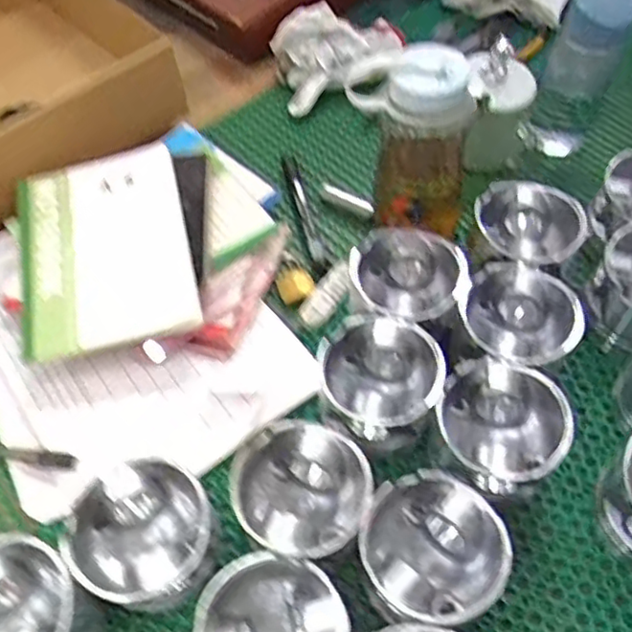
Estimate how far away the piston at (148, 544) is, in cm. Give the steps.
Edge pixels: (59, 539), (218, 539)
Real size ≈ 10.6 cm
Size in pixels = 218 − 59 = 159 px
Focal length ≈ 660 px
Distance from the camera = focal length × real size ÷ size in pixels = 660 × 10.6 ÷ 159 = 44.0 cm
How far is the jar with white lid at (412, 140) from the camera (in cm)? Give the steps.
Edge pixels: (405, 46), (450, 238)
Real size ≈ 16.5 cm
Size in pixels = √((450 − 405)² + (238 − 46)²) = 197 px
Distance from the camera = focal length × real size ÷ size in pixels = 660 × 16.5 ÷ 197 = 55.3 cm
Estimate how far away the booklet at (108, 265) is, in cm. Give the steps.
Edge pixels: (110, 156), (108, 347)
Real size ≈ 16.3 cm
Size in pixels = √((110 − 108)² + (347 − 156)²) = 191 px
Distance from the camera = focal length × real size ÷ size in pixels = 660 × 16.3 ÷ 191 = 56.3 cm
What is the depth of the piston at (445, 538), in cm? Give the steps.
Edge pixels: (435, 469), (435, 625)
Real size ≈ 10.2 cm
Size in pixels = 625 − 469 = 156 px
Distance from the camera = focal length × real size ÷ size in pixels = 660 × 10.2 ÷ 156 = 43.2 cm
